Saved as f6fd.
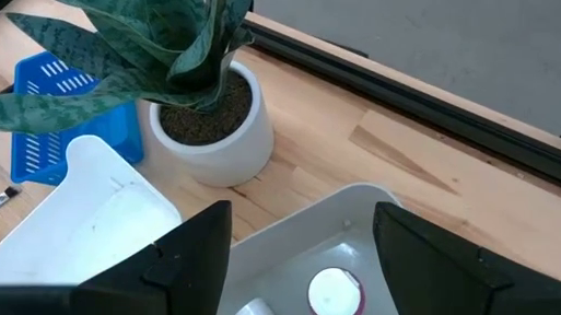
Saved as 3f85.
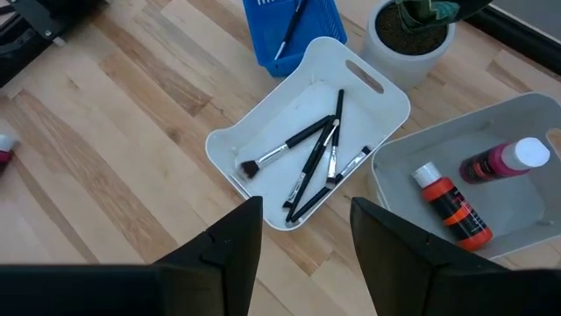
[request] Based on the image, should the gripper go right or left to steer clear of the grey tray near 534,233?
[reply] left
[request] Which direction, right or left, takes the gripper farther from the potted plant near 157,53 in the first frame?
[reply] right
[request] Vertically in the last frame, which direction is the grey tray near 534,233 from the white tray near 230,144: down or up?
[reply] down
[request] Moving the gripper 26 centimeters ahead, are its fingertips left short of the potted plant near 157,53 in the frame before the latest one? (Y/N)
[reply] N
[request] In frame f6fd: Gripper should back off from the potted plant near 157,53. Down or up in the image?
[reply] down
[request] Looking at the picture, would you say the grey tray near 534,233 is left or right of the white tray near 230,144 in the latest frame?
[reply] right
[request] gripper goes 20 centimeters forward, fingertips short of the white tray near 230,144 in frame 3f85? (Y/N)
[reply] Y
